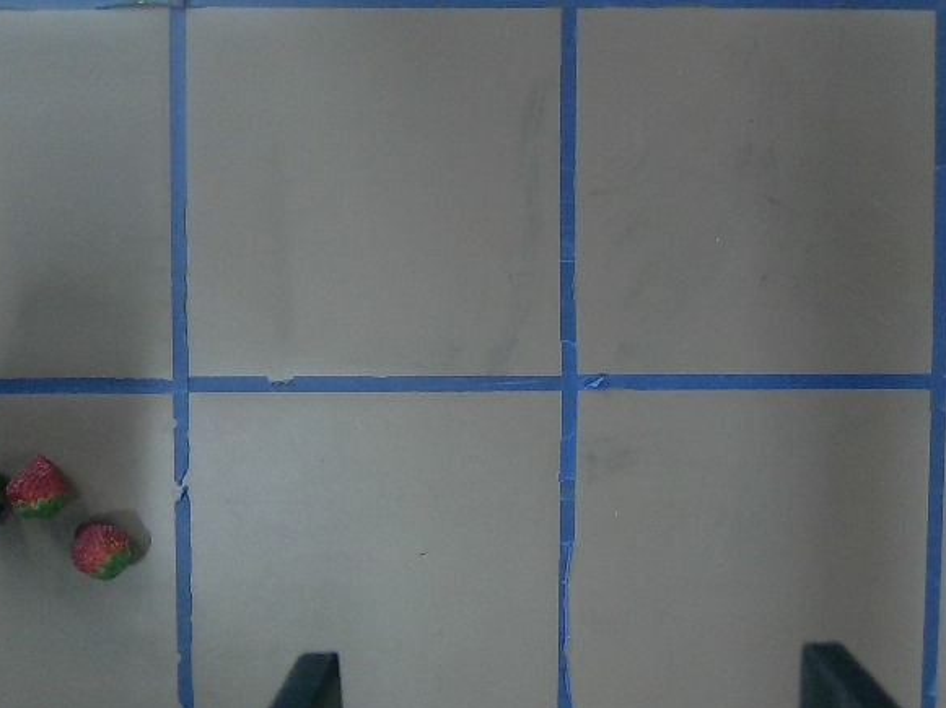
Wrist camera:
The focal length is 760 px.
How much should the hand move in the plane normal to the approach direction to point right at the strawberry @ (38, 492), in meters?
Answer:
left: 0.295 meters, down: 0.031 meters
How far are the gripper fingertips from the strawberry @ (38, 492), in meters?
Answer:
0.409 meters
